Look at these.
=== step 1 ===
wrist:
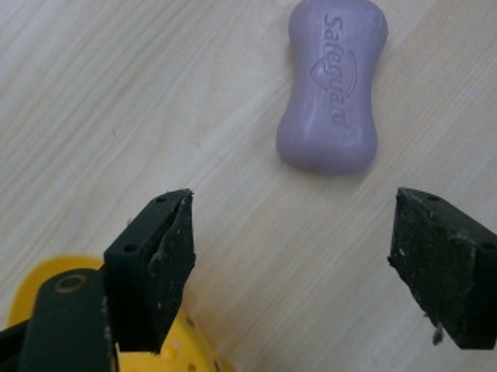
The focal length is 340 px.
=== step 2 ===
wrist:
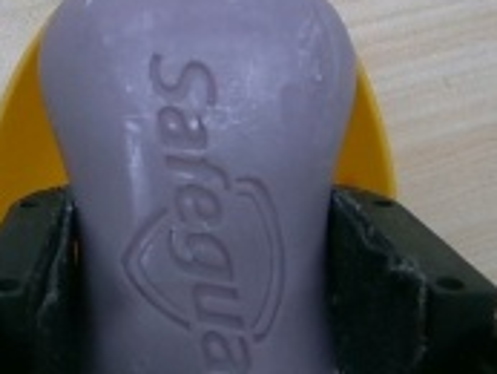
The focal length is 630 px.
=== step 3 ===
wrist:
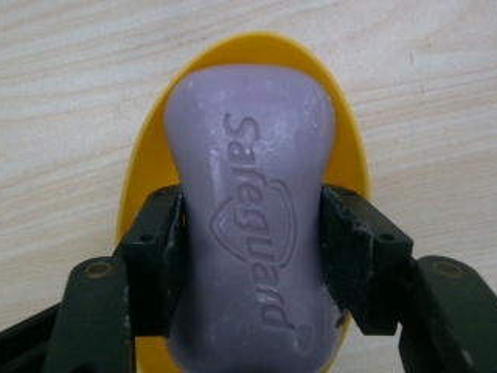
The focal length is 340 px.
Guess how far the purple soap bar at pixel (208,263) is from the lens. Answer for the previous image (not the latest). It's about 8.5 cm away.
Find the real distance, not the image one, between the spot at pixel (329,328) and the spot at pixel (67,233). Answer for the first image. About 15.5 cm.
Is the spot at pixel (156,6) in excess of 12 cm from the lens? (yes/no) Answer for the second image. no
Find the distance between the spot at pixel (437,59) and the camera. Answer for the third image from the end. Somewhere near 18.3 cm.
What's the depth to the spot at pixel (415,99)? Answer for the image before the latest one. About 17.1 cm from the camera.
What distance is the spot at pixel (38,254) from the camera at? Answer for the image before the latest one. Roughly 7.7 cm.
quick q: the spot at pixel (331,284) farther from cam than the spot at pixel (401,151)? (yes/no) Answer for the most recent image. no
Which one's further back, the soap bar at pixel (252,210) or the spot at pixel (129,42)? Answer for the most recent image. The spot at pixel (129,42) is farther.
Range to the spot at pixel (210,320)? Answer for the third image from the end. Roughly 18.7 cm.
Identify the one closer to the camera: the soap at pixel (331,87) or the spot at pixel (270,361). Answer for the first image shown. That would be the soap at pixel (331,87).
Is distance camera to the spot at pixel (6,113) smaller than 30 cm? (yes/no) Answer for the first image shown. yes
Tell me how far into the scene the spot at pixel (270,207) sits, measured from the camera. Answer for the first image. Roughly 18.7 cm.
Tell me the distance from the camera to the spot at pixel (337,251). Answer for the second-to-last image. About 9.4 cm.
